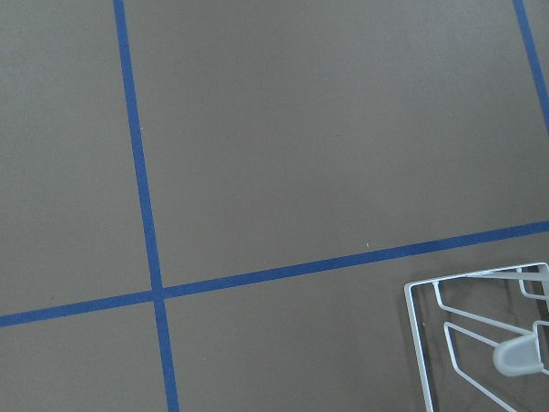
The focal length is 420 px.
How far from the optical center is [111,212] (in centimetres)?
41.2

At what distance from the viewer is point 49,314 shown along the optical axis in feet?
1.313

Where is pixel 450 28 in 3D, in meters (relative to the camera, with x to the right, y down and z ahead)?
(0.179, -0.181, 0.434)

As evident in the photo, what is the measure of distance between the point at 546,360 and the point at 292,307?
0.237m

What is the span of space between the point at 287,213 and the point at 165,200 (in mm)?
120

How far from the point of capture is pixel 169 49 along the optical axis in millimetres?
433

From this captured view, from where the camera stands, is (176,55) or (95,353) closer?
(95,353)

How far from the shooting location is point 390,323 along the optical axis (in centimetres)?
39.5

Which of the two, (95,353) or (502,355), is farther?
(95,353)

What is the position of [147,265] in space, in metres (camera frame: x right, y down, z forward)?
(-0.122, 0.057, 0.405)

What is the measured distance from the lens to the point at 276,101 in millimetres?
425

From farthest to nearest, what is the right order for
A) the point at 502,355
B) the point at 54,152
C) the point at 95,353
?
the point at 54,152
the point at 95,353
the point at 502,355

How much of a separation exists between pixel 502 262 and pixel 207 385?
30.1 centimetres

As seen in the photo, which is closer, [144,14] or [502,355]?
[502,355]

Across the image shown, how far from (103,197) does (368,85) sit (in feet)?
0.937

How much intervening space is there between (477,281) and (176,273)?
285mm

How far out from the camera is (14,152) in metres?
0.421

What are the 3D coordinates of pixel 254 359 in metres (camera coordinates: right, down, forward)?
(-0.019, 0.143, 0.392)

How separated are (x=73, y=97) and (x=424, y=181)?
0.361 m

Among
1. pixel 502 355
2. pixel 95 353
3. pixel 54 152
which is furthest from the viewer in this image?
pixel 54 152

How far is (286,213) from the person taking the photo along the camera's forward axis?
16.13 inches

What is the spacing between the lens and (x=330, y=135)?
0.420 m

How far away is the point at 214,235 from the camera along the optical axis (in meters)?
0.408
